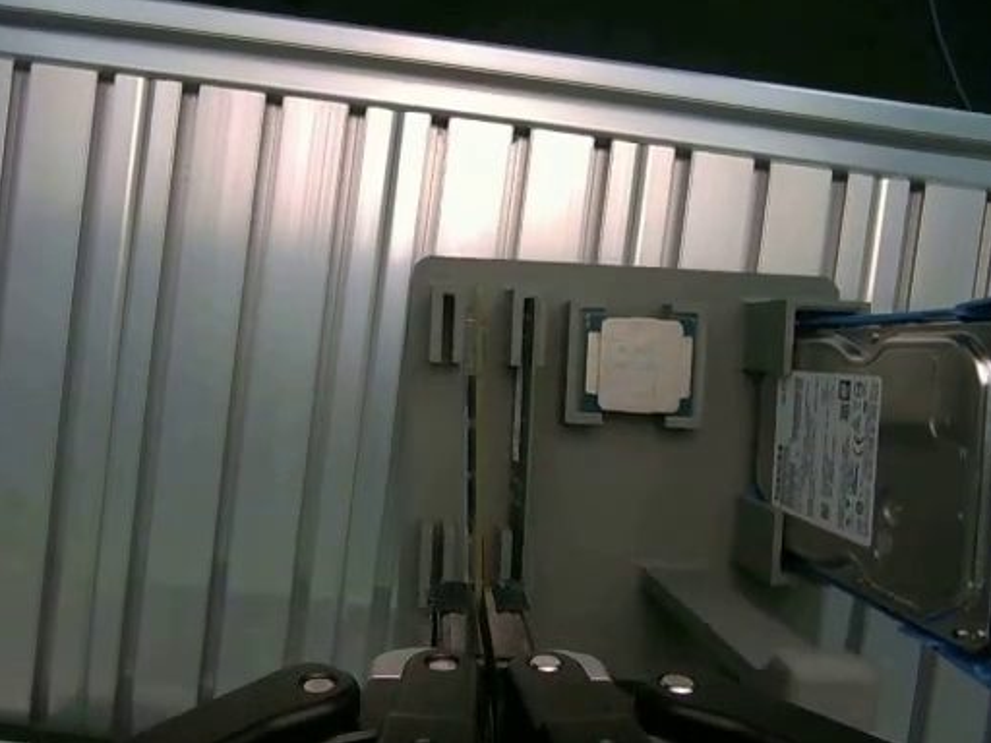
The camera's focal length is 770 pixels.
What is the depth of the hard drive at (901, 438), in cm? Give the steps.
Actual span: about 10.2 cm
Endpoints: (901, 322), (901, 620)
Span in the image = 620 - 322 = 298 px
Depth = focal length * actual span / span in the image = 770 * 10.2 / 298 = 26.4 cm
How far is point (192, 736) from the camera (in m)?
0.087
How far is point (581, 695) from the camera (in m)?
0.099
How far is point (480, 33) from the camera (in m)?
1.192
